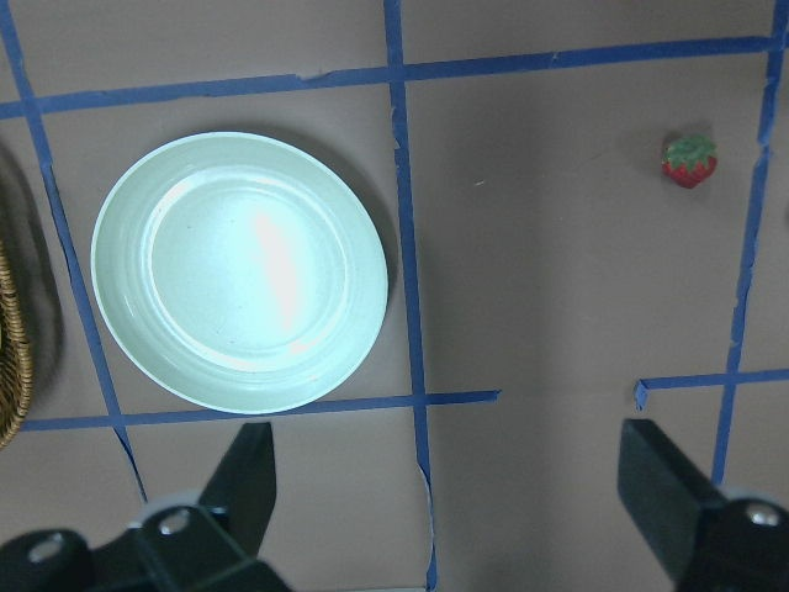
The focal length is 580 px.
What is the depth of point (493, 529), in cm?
48.7
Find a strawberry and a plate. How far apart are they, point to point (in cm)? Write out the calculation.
Strawberry: pixel (688, 157), depth ≈ 35.5 cm
Plate: pixel (239, 265), depth ≈ 40.0 cm
Difference across the image ≈ 29.6 cm
Depth difference = 40.0 - 35.5 = 4.5 cm
Total distance = sqrt(difference across the image^2 + depth difference^2) = sqrt(29.6^2 + 4.5^2) = 29.9 cm
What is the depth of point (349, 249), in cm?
39.2
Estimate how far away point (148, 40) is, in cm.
35.7
